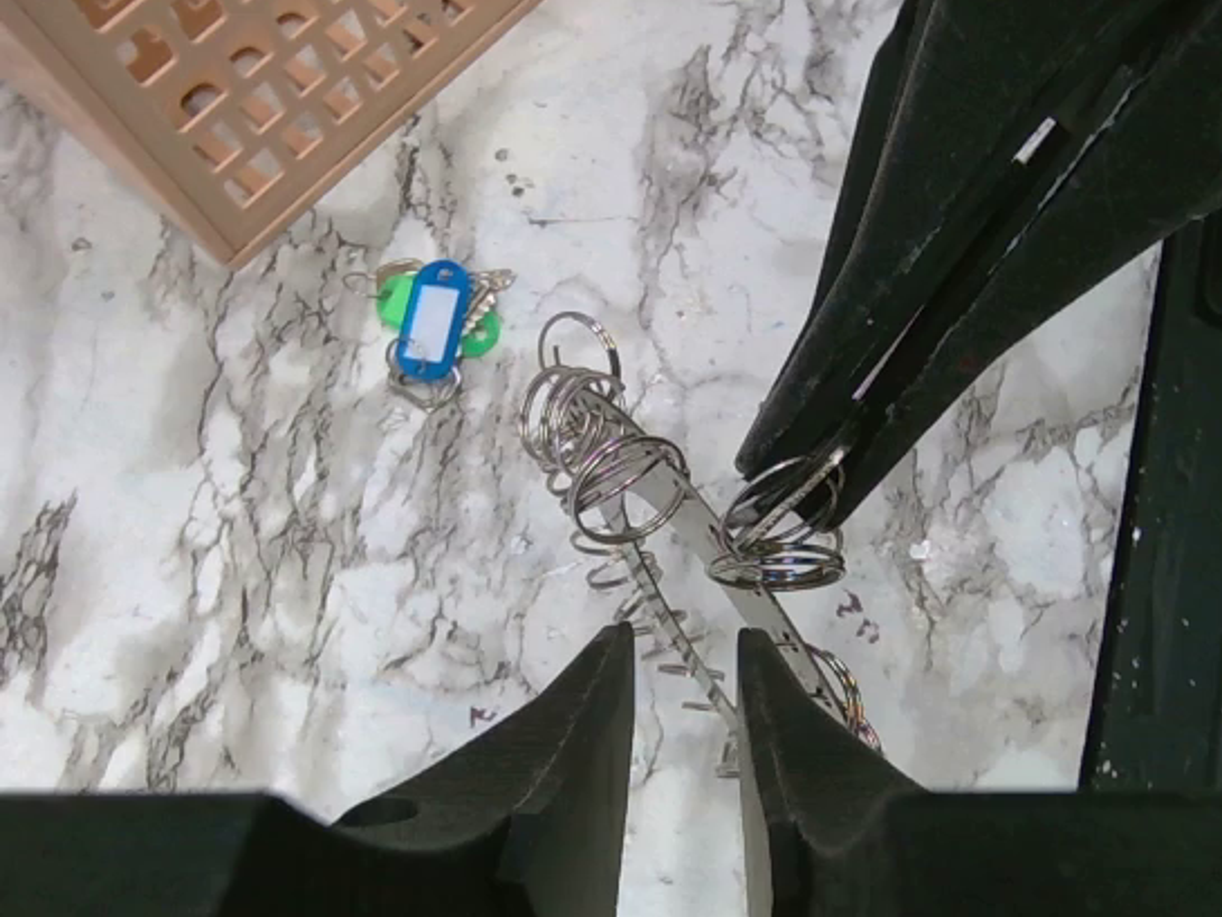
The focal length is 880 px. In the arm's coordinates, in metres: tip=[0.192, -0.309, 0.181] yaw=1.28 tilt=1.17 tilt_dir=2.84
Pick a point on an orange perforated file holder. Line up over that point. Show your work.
Orange perforated file holder: at (232, 102)
Spot straight below the gripper: (691, 727)
Error right in the image ≈ -0.155 m
Error up in the image ≈ 0.199 m
Image right, in the arm's axes = (cos(yaw), sin(yaw)) = (cos(1.28), sin(1.28)) = (0.287, 0.958)
Image up, in the arm's axes = (-sin(yaw), cos(yaw)) = (-0.958, 0.287)
Move = error right * image right + error up * image up = -0.155 * (0.287, 0.958) + 0.199 * (-0.958, 0.287) = (-0.235, -0.091) m
Target = tip + move = (0.192, -0.309) + (-0.235, -0.091) = (-0.043, -0.400) m
Distance to move = sqrt((-0.235)^2 + (-0.091)^2) = 0.252 m
Lined up to begin with (within 0.02 m)? 0.252 >= 0.02, so no
